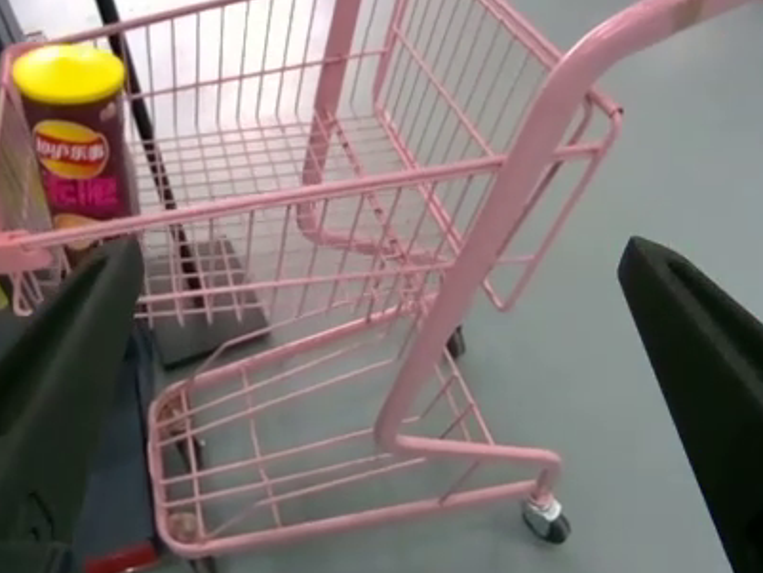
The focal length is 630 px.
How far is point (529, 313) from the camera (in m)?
1.274
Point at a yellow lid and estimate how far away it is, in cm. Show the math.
Location: (63, 75)
Opposite edges: (12, 74), (124, 74)
Size in pixels = 124 − 12 = 112 px
Real size ≈ 7.0 cm
Distance = focal length × real size ÷ size in pixels = 630 × 7.0 ÷ 112 = 39.4 cm
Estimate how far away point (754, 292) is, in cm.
131.1
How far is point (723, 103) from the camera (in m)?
1.745
